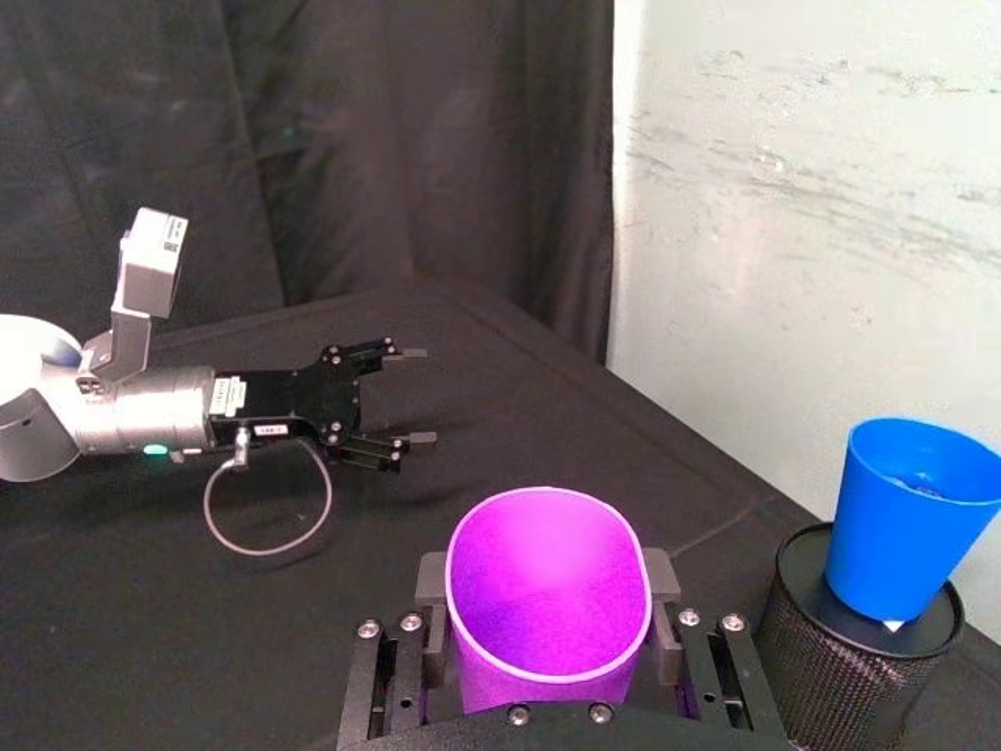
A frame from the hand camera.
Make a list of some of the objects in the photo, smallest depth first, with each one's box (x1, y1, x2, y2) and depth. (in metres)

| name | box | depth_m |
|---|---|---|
| blue cup | [826, 418, 1001, 621] | 0.247 |
| black mesh holder | [757, 524, 963, 751] | 0.292 |

